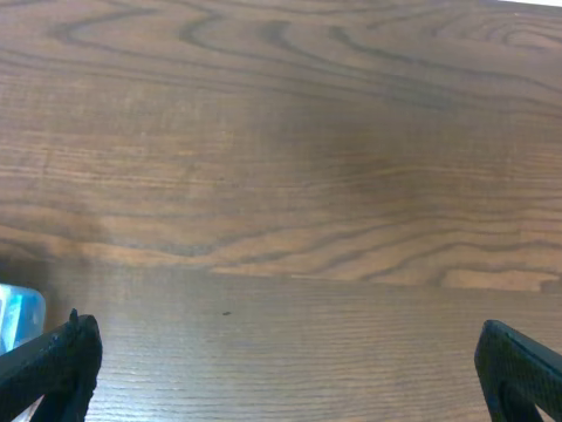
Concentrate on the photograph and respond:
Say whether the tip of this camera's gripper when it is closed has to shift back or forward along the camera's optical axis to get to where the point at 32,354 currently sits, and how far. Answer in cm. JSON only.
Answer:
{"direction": "back", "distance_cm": 2.2}

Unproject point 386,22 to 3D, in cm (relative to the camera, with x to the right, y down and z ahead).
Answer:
(12.4, -22.0, 43.8)

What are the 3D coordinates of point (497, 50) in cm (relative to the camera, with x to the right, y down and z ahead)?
(25.4, -18.8, 43.6)

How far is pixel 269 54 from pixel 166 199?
19.6 cm

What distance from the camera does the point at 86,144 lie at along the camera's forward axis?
1.254 ft

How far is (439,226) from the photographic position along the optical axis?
37.8cm

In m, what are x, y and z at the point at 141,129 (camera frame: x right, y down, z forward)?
(-0.143, -0.083, 0.389)

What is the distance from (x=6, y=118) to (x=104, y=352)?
0.25 meters

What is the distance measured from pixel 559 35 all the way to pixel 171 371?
568mm

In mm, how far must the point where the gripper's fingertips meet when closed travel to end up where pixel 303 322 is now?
263

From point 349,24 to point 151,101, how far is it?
0.788ft

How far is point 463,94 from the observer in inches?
16.49

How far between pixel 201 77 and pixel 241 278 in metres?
0.22

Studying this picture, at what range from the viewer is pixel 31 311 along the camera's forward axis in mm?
312

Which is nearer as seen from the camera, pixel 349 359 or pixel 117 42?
pixel 349 359

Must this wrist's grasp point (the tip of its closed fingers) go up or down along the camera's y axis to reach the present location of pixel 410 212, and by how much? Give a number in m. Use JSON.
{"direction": "up", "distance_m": 0.033}

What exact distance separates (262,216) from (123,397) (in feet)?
0.65

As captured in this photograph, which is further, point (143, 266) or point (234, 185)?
point (234, 185)

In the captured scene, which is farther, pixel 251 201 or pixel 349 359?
pixel 251 201

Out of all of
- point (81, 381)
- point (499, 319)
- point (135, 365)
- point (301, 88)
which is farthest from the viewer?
point (301, 88)

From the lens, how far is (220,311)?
1.140 feet

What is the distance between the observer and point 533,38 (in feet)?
1.46

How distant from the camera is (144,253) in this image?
0.36 meters

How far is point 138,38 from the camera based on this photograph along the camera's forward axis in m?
0.42

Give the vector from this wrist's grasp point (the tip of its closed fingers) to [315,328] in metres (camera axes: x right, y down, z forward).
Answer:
(0.030, 0.073, 0.252)

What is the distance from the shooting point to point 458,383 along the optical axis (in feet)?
1.12

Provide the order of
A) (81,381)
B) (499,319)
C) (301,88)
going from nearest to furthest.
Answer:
(81,381) < (499,319) < (301,88)
